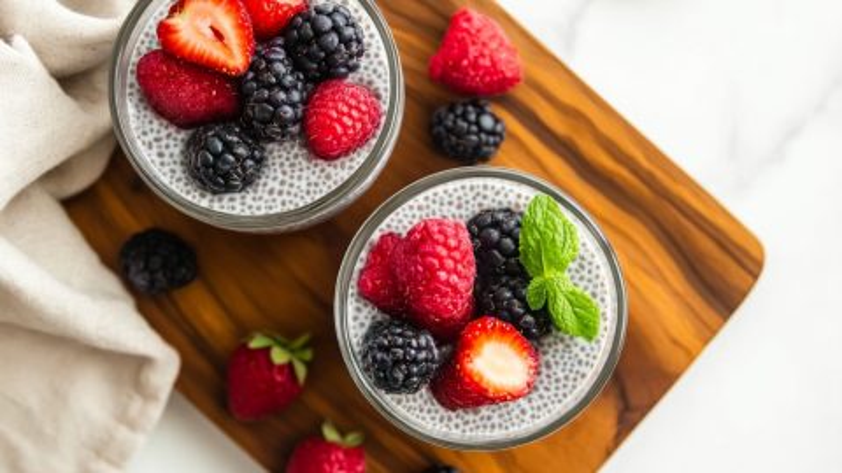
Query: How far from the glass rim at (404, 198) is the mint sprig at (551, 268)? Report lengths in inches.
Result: Roughly 2.1 in.
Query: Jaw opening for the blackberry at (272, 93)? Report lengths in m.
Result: Roughly 0.018 m.
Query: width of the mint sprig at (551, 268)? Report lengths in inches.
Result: Roughly 0.6 in.
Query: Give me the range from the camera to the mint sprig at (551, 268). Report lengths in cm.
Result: Roughly 43.4 cm.
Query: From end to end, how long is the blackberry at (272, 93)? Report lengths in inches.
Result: Roughly 1.1 in.
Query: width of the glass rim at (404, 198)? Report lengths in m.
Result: Roughly 0.084 m.
